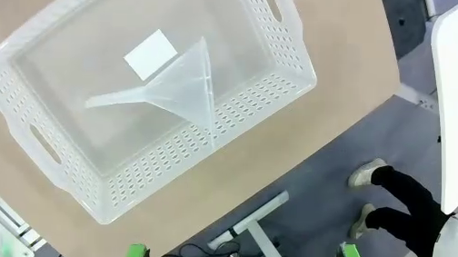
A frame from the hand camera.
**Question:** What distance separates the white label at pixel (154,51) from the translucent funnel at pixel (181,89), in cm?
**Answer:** I'd say 5 cm.

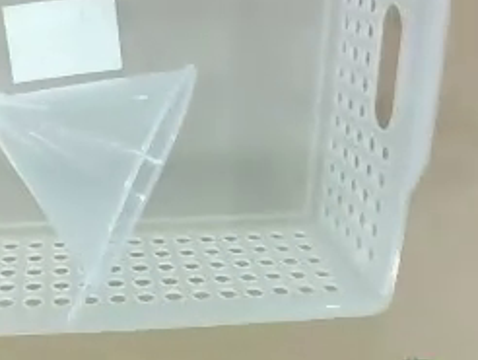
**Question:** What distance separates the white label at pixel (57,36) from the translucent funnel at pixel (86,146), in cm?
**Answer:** I'd say 5 cm.

